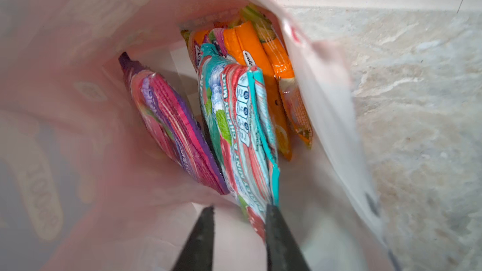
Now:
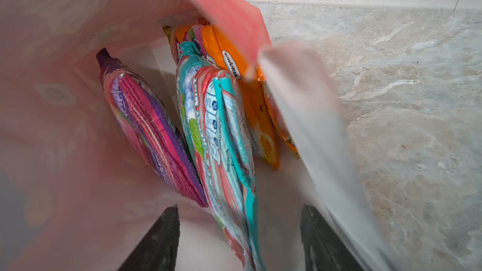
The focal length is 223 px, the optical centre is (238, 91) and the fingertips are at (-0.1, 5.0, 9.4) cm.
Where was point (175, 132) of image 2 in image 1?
[198, 126]
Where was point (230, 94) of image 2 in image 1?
[261, 84]
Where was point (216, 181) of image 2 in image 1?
[244, 161]
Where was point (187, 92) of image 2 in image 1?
[214, 87]
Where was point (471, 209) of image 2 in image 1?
[472, 194]
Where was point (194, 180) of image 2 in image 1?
[214, 169]
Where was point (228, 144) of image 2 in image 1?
[258, 127]
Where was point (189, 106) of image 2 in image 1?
[217, 99]
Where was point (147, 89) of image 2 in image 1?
[172, 88]
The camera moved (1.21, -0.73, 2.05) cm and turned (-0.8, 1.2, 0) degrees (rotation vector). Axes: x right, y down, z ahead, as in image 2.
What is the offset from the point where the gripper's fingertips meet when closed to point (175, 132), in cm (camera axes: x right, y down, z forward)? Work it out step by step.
Same point in image 1: (198, 126)
Lens distortion: small
Corrected for the turn = (198, 126) rotated by (0.8, -1.2, 0) degrees = (193, 123)
Disparity in x = 193 - 175 = 18 px
Pixels from centre = 193 - 238 = -45 px
Depth = (focal length * move right - pixels from centre * move ahead) / disparity = (223 * 1.21 - (-45) * 2.05) / 18 = (269.83 - (-92.25)) / 18 = 362.08 / 18 = 20.1 cm
Right of the camera ~ -5.7 cm
Down from the camera ~ 3.4 cm
From the fingertips = (right, down, depth) - fingertips = (-5.7, 3.4, 20.1) - (-0.1, 5.0, 9.4) = (-5.6, -1.6, 10.7) cm
Between the fingers? no
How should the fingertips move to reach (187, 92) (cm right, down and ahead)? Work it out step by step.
Same point in image 1: (214, 87)
Lens distortion: small
Corrected for the turn = (214, 87) rotated by (0.8, -1.2, 0) degrees = (209, 84)
Disparity in x = 209 - 187 = 22 px
Pixels from centre = 209 - 238 = -29 px
Depth = (focal length * move right - pixels from centre * move ahead) / disparity = (223 * 1.21 - (-29) * 2.05) / 22 = (269.83 - (-59.45)) / 22 = 329.28 / 22 = 15.0 cm
Right of the camera = (x - centre x) * depth / focal length = (187 - 238) * 15.0 / 223 = -3.4 cm
Down from the camera = (y - centre y) * depth / focal length = (92 - 91) * 15.0 / 223 = 0.1 cm
From the fingertips = (right, down, depth) - fingertips = (-3.4, 0.1, 15.0) - (-0.1, 5.0, 9.4) = (-3.3, -4.9, 5.6) cm
Between the fingers? no
